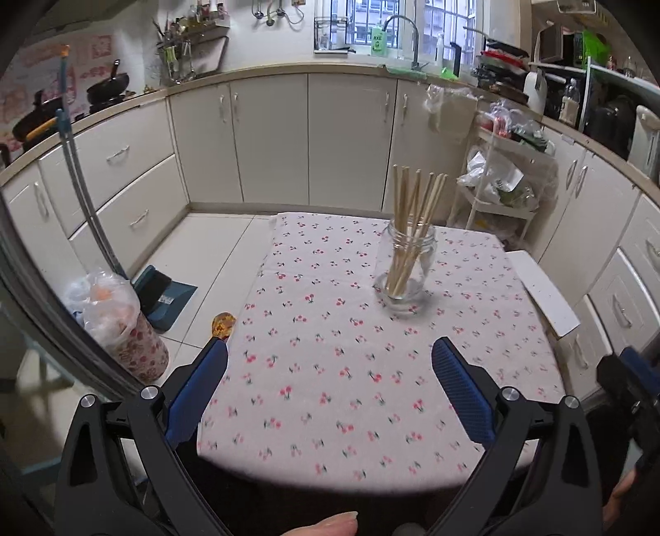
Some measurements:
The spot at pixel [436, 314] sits 36.4 cm from the camera.
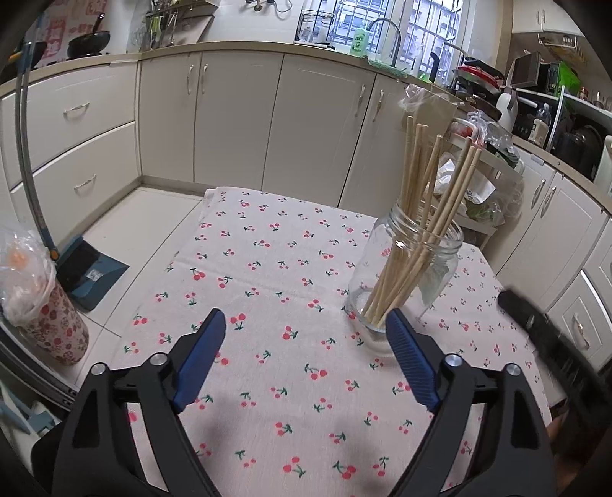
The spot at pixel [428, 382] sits 6.2 cm from the camera.
